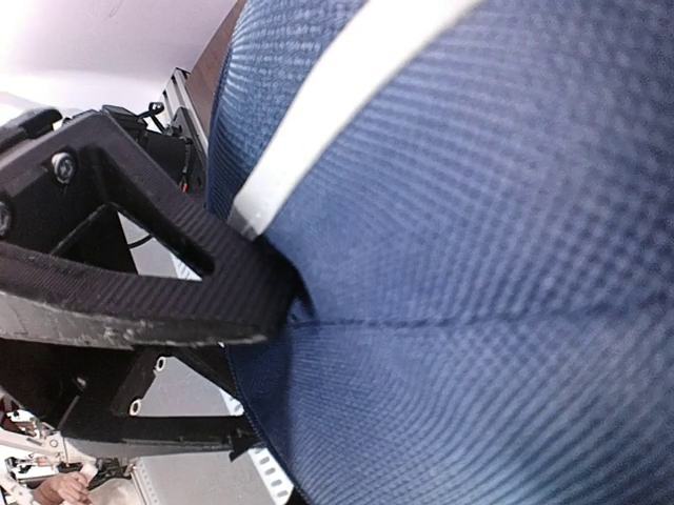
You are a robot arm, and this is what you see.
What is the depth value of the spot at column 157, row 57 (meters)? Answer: The spot at column 157, row 57 sits about 0.438 m away.
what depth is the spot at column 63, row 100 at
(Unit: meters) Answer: I'd estimate 0.399 m.
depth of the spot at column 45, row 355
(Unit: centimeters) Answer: About 8.0 cm from the camera.
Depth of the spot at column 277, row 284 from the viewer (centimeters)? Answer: I'd say 6.8 cm.
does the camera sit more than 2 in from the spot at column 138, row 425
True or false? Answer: true
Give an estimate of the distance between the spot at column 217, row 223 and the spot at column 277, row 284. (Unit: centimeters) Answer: Straight line: 1.9 cm.
